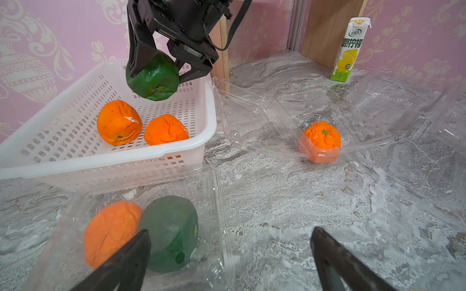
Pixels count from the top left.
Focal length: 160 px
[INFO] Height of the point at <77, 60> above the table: 4.6 inches
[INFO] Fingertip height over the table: 4.9 inches
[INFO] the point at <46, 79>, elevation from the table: 3.8 inches
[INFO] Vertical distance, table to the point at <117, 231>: 2.3 inches
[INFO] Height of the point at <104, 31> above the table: 6.3 inches
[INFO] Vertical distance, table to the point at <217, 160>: 0.0 inches
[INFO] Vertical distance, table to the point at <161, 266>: 1.7 inches
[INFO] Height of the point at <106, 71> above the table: 3.6 inches
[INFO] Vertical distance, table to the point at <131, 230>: 2.1 inches
